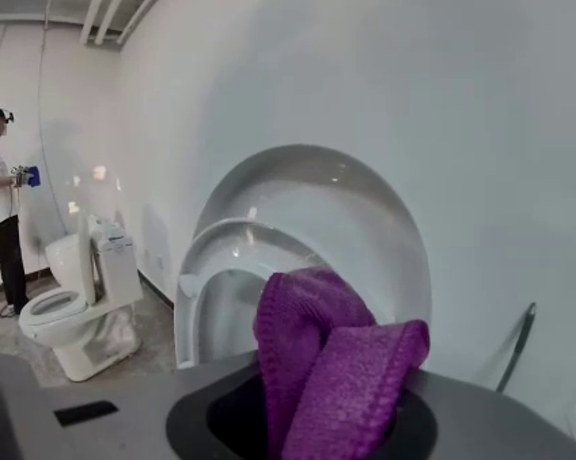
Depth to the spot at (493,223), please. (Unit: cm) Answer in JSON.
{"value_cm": 31.3}
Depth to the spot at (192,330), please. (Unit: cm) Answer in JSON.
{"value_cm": 32.8}
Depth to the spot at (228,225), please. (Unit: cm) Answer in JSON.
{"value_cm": 25.9}
